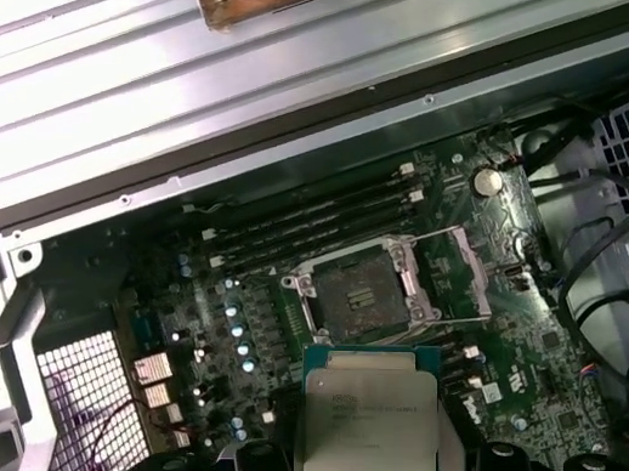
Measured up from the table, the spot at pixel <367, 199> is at 2.0cm.
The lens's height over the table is 37.0cm.
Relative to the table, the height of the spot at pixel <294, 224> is 2.0cm.
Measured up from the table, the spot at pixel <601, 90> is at 1.9cm.
